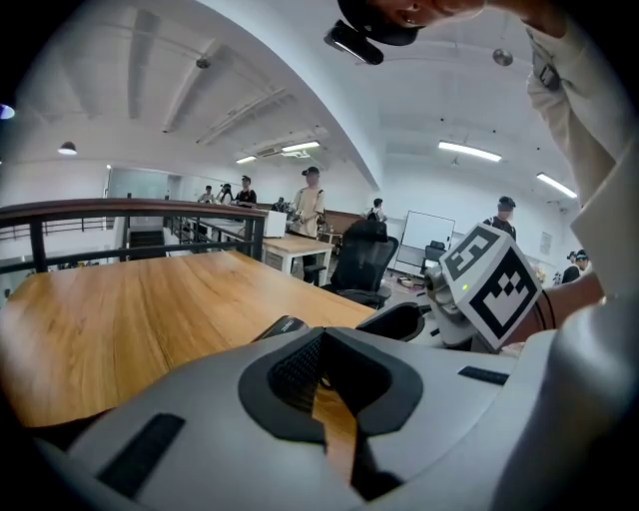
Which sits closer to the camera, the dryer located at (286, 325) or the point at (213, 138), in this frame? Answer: dryer located at (286, 325)
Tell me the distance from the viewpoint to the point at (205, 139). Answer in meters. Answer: 3.43
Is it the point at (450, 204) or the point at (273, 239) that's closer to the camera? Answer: point at (273, 239)
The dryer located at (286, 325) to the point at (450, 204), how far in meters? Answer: 4.50
